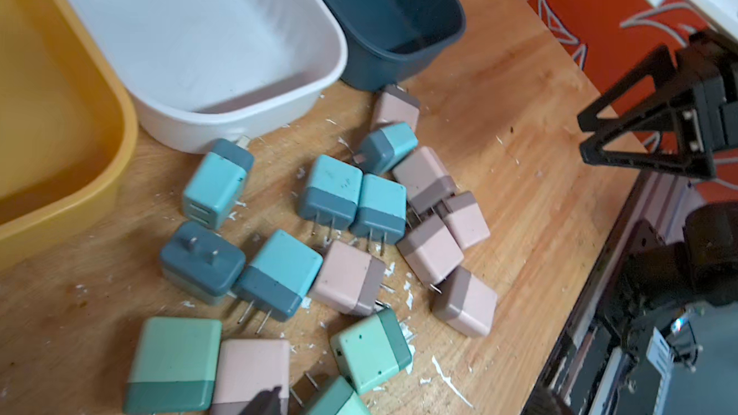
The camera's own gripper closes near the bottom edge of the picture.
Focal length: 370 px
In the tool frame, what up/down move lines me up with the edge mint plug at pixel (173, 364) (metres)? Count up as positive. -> -0.079
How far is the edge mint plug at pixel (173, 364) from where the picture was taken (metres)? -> 0.202
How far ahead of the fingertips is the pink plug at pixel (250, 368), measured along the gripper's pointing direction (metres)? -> 0.089
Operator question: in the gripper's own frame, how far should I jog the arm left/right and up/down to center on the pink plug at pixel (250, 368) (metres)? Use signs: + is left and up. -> (0.088, -0.094)
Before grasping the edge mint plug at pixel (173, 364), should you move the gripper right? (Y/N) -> N
